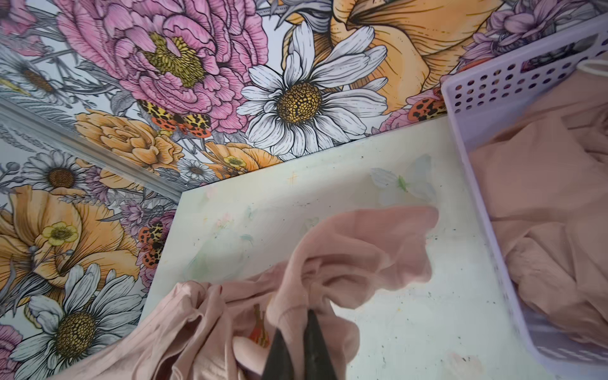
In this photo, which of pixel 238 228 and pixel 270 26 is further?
pixel 238 228

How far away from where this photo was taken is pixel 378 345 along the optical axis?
1.014 ft

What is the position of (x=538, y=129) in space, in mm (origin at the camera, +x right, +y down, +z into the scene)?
(285, -77, 252)

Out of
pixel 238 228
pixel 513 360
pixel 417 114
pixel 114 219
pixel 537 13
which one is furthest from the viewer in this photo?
pixel 114 219

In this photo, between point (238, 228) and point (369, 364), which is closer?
point (369, 364)

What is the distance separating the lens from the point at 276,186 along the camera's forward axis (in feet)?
1.816

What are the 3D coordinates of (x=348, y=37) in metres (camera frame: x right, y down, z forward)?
(0.073, -0.218, 0.308)

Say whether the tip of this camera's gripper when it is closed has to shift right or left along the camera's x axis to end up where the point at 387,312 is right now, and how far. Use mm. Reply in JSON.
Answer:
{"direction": "right", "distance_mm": 134}

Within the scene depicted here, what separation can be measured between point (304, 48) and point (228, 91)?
0.555ft

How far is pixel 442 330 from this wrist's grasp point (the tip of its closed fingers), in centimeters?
28.7

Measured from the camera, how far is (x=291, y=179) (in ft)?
1.744

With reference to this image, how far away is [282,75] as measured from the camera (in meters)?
0.371

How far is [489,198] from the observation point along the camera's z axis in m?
0.261

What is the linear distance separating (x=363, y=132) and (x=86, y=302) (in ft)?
2.790

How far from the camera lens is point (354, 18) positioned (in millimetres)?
287

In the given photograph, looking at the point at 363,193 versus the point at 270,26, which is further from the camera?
the point at 363,193

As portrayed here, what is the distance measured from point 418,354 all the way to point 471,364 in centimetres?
5.7

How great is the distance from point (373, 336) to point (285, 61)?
425mm

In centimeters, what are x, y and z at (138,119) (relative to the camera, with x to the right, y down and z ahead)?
(-38.7, -18.1, 51.6)

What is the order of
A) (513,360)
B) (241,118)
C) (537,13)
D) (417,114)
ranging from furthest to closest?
(241,118) → (417,114) → (537,13) → (513,360)

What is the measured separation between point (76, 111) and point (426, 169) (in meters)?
0.790

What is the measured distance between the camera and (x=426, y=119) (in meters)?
0.416

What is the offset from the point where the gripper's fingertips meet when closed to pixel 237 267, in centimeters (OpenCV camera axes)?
(-14.7, 10.4, 42.2)

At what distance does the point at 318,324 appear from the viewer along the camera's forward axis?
83 millimetres

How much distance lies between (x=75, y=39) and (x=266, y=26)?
332 millimetres

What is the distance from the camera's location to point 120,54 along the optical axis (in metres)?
0.374

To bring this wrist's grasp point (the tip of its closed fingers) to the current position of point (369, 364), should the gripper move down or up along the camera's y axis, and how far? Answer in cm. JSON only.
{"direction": "down", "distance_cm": 17.3}
